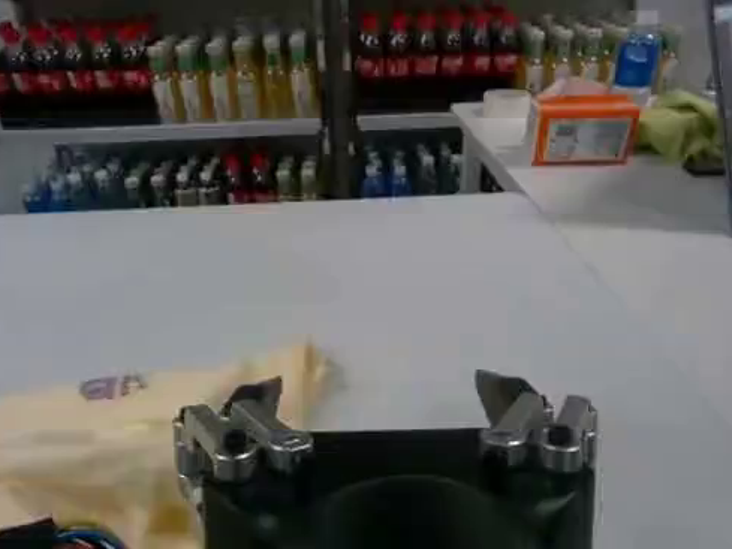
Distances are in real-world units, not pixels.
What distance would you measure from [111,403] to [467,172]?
1.01 metres

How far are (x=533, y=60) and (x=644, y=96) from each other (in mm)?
547

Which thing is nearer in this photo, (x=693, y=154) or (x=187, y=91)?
(x=693, y=154)

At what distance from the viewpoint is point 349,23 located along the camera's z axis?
1.21 m

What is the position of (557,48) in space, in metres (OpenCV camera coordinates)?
(0.500, -0.589, 1.291)

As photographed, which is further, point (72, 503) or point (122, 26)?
point (122, 26)

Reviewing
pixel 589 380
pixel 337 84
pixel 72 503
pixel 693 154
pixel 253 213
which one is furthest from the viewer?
pixel 337 84

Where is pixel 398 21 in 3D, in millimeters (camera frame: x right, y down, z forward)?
(85, -650, 1281)

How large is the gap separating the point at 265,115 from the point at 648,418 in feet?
4.05

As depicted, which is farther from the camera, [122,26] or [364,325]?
[122,26]

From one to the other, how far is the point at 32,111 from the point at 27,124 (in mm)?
38

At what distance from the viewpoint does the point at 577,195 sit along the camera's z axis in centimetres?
66.8

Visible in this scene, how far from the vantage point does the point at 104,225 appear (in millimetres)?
621

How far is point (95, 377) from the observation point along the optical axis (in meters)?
0.38

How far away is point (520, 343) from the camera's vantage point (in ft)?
1.32

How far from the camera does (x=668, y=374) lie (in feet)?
1.20

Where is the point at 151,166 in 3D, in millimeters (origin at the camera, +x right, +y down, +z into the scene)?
(-651, -327, 1512)

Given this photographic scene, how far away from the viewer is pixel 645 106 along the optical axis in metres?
0.84

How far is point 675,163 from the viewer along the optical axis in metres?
0.77

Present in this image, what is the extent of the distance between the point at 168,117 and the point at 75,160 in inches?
17.60

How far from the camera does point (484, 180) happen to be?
4.686ft

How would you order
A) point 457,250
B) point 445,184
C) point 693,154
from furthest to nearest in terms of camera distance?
point 445,184, point 693,154, point 457,250

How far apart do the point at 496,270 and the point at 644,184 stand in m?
0.35
